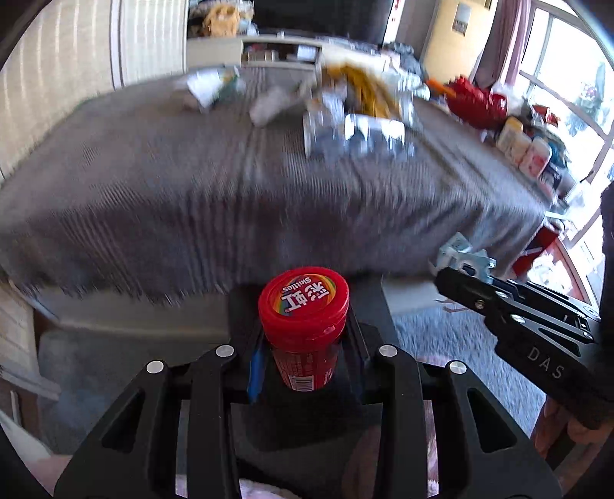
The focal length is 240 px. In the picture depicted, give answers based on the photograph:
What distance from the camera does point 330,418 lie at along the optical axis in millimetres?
186

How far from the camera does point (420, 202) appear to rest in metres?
0.176

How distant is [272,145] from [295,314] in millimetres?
132

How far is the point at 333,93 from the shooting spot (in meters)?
0.182

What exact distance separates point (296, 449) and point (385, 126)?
318mm

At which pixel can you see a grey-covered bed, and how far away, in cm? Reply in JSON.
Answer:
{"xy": [192, 192], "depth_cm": 13.4}

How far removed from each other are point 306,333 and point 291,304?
0.038ft

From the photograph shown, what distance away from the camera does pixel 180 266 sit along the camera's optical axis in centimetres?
19.1

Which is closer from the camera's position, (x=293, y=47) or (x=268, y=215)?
(x=268, y=215)

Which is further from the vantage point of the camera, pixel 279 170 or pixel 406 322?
pixel 406 322

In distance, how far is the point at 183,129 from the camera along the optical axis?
17.0 cm

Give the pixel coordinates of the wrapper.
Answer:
[459, 255]

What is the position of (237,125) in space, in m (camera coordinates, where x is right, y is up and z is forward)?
(-0.061, 0.106, 0.181)

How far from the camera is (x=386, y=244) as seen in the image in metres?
0.222

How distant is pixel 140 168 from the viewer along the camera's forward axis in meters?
0.129

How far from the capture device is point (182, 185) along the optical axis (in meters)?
0.131

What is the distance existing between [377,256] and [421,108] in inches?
14.25

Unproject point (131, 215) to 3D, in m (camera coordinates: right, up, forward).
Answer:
(-0.125, 0.023, 0.133)

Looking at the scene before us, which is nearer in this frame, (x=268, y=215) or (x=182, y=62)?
(x=268, y=215)

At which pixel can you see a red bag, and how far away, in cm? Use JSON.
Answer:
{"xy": [476, 100], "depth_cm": 41.2}
